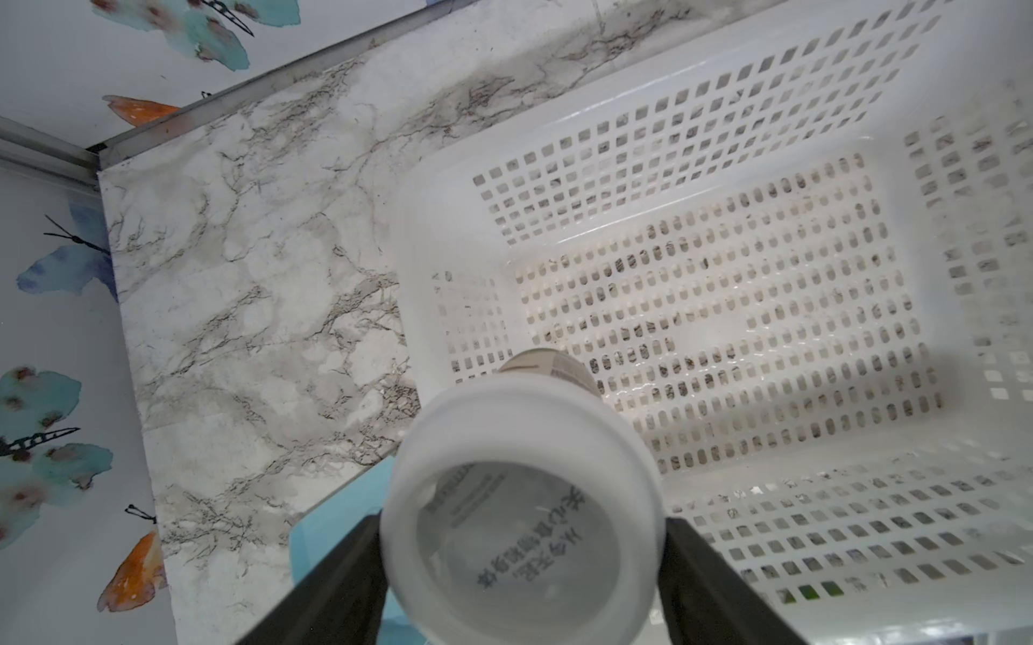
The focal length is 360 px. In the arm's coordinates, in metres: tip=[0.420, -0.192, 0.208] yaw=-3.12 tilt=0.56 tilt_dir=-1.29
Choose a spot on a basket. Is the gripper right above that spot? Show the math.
Basket: at (748, 222)
Spot straight below the gripper: (522, 533)
Gap right in the image ≈ 0.138 m
Gap up in the image ≈ 0.133 m
Image right, in the arm's axes = (cos(yaw), sin(yaw)) = (cos(-3.12), sin(-3.12)) = (-1.000, -0.022)
Image up, in the arm's axes = (-sin(yaw), cos(yaw)) = (0.022, -1.000)
Move = gap right * image right + gap up * image up = 0.138 * (-1.000, -0.022) + 0.133 * (0.022, -1.000) = (-0.135, -0.136) m
New position = tip + move = (0.420, -0.192) + (-0.135, -0.136) = (0.285, -0.328) m
Distance to move = sqrt((-0.135)^2 + (-0.136)^2) = 0.192 m
Lined up (within 0.02 m)? 0.192 >= 0.02, so no
